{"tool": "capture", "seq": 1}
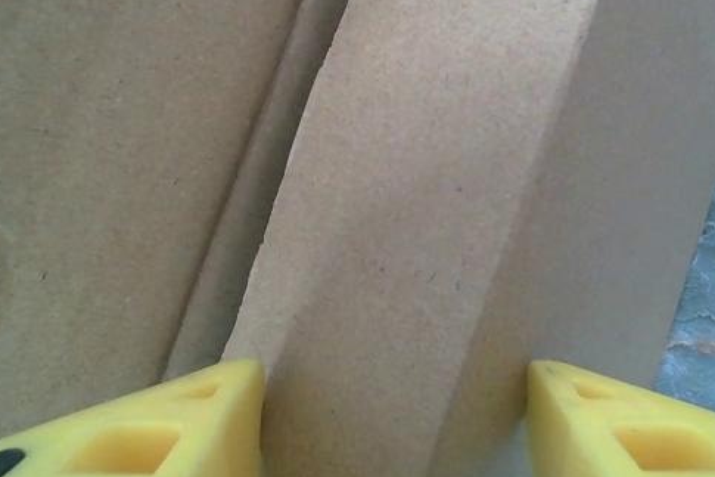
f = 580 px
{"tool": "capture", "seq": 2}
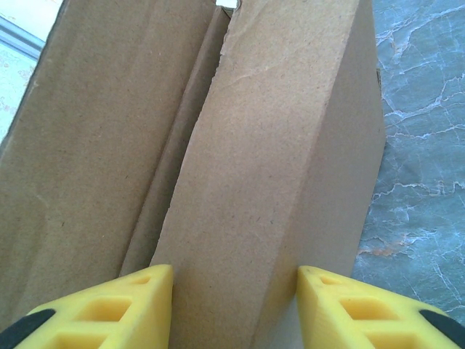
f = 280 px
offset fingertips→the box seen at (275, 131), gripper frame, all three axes 1.1 cm right; 4.7 cm up; 1.1 cm forward.
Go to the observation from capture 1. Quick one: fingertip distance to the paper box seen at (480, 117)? About 4.5 cm.
